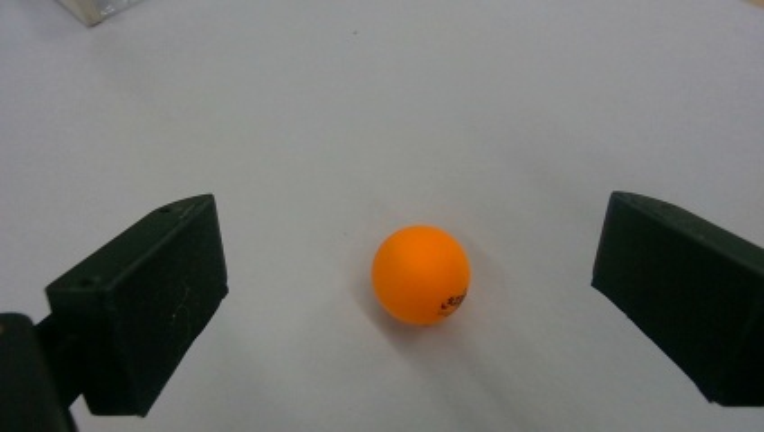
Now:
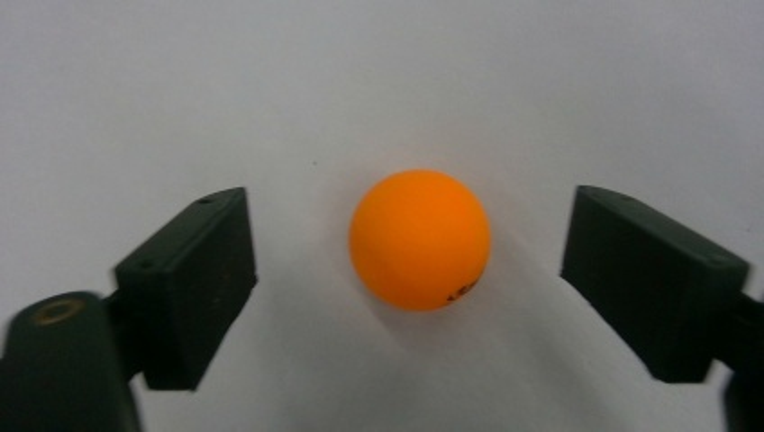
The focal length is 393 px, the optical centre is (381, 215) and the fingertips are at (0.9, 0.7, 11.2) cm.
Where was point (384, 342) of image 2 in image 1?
[394, 363]
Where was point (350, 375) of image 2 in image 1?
[365, 391]
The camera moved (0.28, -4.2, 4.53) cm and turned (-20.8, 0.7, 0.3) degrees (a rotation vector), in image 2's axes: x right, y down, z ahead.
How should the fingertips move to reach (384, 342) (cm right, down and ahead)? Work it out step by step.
In image 1: (394, 363)
Lens distortion: small
With the camera's turn undone = (394, 363) rotated by (20.8, -0.7, -0.3) degrees = (389, 214)
Shift in y = 214 - 342 = -128 px
Pixels from centre = 214 - 215 = -1 px
Depth = (focal length * move down - pixels from centre * move ahead) / shift = (393 * (-4.2) - (-1) * 4.53) / (-128) = (-1650.6 - (-4.53)) / (-128) = -1646.07 / (-128) = 12.9 cm
Right of the camera = (x - centre x) * depth / focal length = (384 - 381) * 12.9 / 393 = 0.1 cm
Down from the camera = (y - centre y) * depth / focal length = (342 - 215) * 12.9 / 393 = 4.2 cm
Offset = (right, down, depth) - fingertips = (0.1, 4.2, 12.9) - (0.9, 0.7, 11.2) = (-0.8, 3.5, 1.7) cm
Between the fingers? no
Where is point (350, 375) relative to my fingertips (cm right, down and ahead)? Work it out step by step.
In image 1: (365, 391)
Lens distortion: small
With the camera's turn undone = (365, 391) rotated by (20.8, -0.7, -0.3) degrees = (362, 238)
Shift in y = 238 - 375 = -137 px
Pixels from centre = 238 - 215 = 23 px
Depth = (focal length * move down - pixels from centre * move ahead) / shift = (393 * (-4.2) - 23 * 4.53) / (-137) = (-1650.6 - 104.19) / (-137) = -1754.79 / (-137) = 12.8 cm
Right of the camera = (x - centre x) * depth / focal length = (350 - 381) * 12.8 / 393 = -1.0 cm
Down from the camera = (y - centre y) * depth / focal length = (375 - 215) * 12.8 / 393 = 5.2 cm
Offset = (right, down, depth) - fingertips = (-1.0, 5.2, 12.8) - (0.9, 0.7, 11.2) = (-1.9, 4.5, 1.6) cm
Between the fingers? no
